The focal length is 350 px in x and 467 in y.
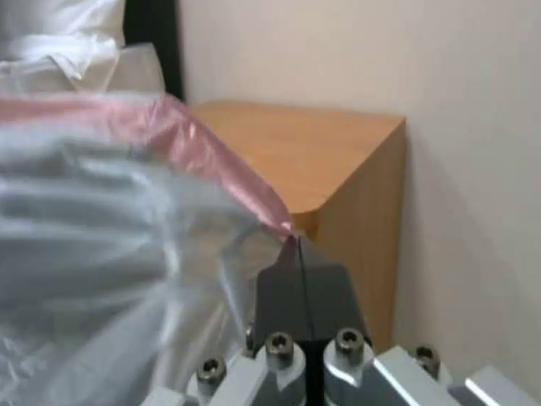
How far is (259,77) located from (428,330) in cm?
47.3

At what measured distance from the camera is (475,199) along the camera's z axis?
531mm

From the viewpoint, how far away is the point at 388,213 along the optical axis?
20.42 inches

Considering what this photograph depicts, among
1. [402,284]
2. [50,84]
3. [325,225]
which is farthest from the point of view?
[402,284]

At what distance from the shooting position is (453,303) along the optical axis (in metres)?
0.588

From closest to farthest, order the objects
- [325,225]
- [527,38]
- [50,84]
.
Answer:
1. [325,225]
2. [527,38]
3. [50,84]

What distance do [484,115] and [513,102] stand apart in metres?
0.037

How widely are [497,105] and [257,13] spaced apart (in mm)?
410

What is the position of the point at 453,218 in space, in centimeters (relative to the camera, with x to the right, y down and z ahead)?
(29.2, 1.8, 55.5)

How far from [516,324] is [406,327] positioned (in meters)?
0.174

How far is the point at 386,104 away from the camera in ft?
1.862

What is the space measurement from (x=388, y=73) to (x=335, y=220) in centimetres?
30.0

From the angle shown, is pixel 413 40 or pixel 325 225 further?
pixel 413 40

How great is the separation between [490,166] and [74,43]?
26.22 inches

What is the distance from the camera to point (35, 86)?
20.64 inches

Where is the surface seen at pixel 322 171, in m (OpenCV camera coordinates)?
(0.054, -0.024, 0.370)

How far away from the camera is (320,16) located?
0.590 m

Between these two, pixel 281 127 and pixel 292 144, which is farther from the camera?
pixel 281 127

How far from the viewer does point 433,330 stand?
621 mm

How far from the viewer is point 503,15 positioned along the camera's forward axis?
0.461 m

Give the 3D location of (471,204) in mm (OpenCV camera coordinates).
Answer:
(308, 2, 536)

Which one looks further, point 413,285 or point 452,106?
point 413,285

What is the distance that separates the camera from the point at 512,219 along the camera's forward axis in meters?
0.511
